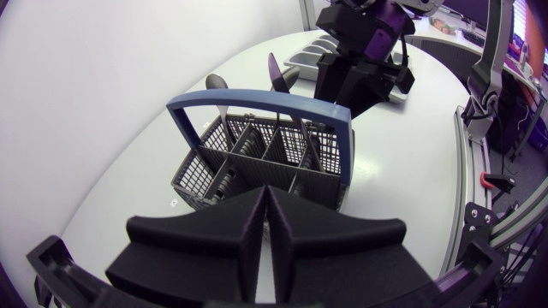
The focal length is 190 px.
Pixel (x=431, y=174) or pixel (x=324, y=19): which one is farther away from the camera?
pixel (x=431, y=174)
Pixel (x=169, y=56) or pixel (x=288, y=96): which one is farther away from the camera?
pixel (x=169, y=56)
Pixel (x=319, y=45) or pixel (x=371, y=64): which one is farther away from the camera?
pixel (x=319, y=45)
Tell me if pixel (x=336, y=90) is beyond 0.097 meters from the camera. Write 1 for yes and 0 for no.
1
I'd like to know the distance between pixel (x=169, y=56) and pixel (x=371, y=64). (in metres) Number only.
0.686
